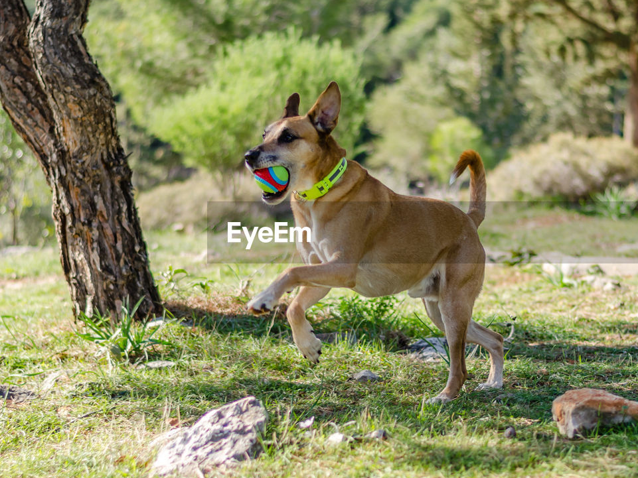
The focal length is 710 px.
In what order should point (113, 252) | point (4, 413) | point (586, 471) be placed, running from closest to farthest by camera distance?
point (586, 471)
point (4, 413)
point (113, 252)

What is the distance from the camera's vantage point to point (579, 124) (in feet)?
124

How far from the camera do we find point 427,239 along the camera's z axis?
14.0ft

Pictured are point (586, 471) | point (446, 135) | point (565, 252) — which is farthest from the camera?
point (446, 135)

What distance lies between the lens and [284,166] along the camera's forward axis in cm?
403

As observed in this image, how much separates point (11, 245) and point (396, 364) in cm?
1163

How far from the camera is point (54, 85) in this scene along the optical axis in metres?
4.97

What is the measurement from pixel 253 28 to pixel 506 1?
28.0 ft

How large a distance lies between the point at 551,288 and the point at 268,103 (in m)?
9.51

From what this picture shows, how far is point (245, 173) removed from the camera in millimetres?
16277

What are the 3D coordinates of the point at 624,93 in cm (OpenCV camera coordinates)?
(1685, -806, 3849)

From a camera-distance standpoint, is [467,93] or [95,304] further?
[467,93]

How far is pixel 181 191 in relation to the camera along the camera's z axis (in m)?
16.0

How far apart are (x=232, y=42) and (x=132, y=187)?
20.0 metres

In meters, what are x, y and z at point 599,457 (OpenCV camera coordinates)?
(1.21, 0.94, 3.01)

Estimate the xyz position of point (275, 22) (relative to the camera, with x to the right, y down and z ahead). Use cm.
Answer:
(-150, -753, 2453)

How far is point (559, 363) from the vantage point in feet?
15.3

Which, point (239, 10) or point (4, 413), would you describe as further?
point (239, 10)

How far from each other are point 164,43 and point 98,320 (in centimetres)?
2077

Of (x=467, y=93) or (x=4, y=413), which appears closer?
(x=4, y=413)

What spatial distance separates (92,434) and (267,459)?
1.14 metres

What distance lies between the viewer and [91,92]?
201 inches

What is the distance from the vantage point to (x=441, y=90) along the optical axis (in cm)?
3953
